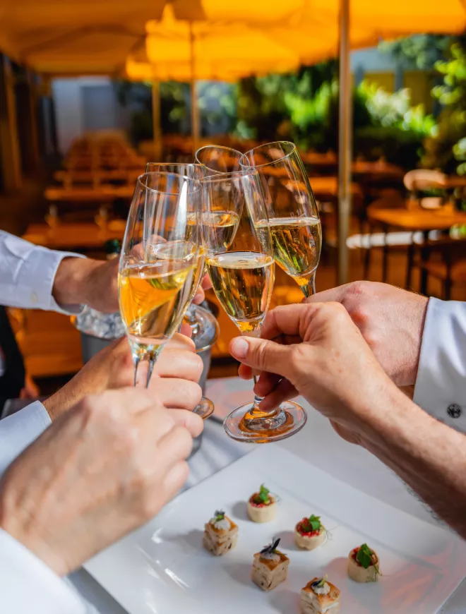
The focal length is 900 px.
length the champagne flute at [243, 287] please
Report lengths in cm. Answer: 21.0 cm.
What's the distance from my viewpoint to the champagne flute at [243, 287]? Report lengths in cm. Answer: 68.4 cm.
